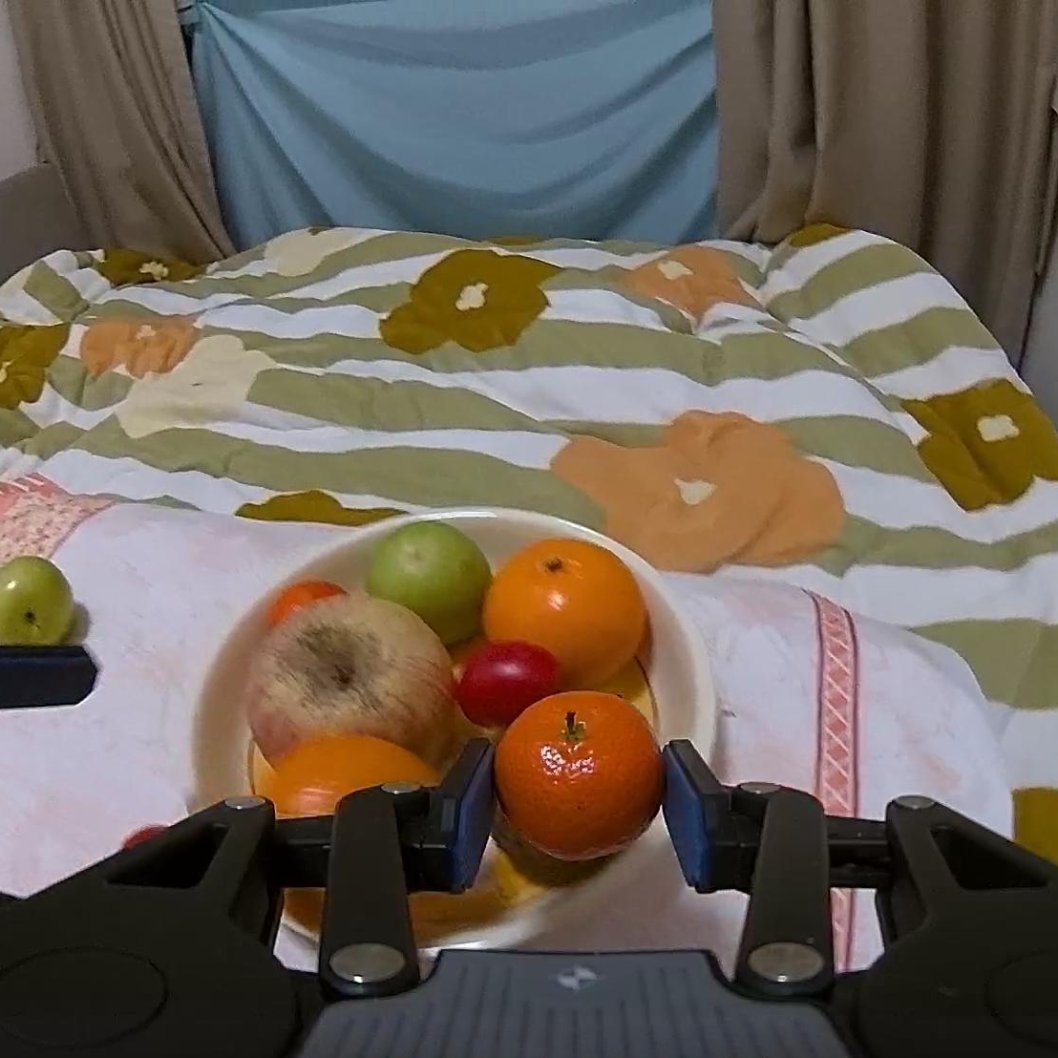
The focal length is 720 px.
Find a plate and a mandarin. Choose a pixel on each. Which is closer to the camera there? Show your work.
Plate: at (684, 660), depth ≈ 26.4 cm
Mandarin: at (579, 774), depth ≈ 12.7 cm
Depths: 12.7 < 26.4
Closer to the camera: mandarin
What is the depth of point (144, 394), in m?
0.89
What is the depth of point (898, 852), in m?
0.08
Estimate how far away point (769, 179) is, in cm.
101.1
